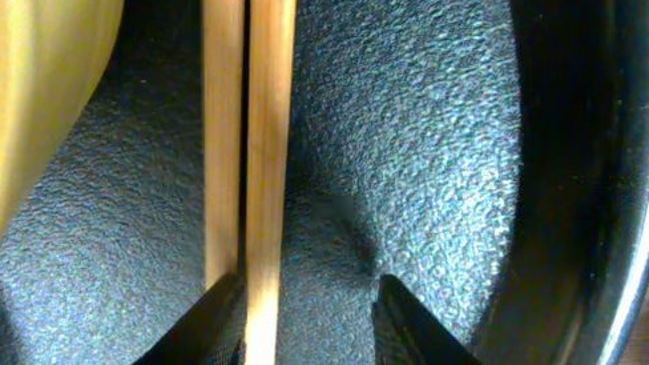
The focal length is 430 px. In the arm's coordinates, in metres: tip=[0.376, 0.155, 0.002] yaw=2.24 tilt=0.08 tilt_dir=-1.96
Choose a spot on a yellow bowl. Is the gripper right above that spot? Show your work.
Yellow bowl: at (5, 9)
Spot straight below the gripper: (308, 270)
Offset right in the image ~ -0.029 m
Offset up in the image ~ 0.062 m
Image right, in the arm's axes = (cos(yaw), sin(yaw)) = (cos(2.24), sin(2.24)) = (-0.620, 0.784)
Image up, in the arm's axes = (-sin(yaw), cos(yaw)) = (-0.784, -0.620)
Move = offset right * image right + offset up * image up = -0.029 * (-0.620, 0.784) + 0.062 * (-0.784, -0.620) = (-0.031, -0.061) m
New position = tip + move = (0.376, 0.155) + (-0.031, -0.061) = (0.345, 0.094) m
Distance to move = sqrt((-0.031)**2 + (-0.061)**2) = 0.068 m
Lined up (within 0.02 m)? 0.068 >= 0.02, so no
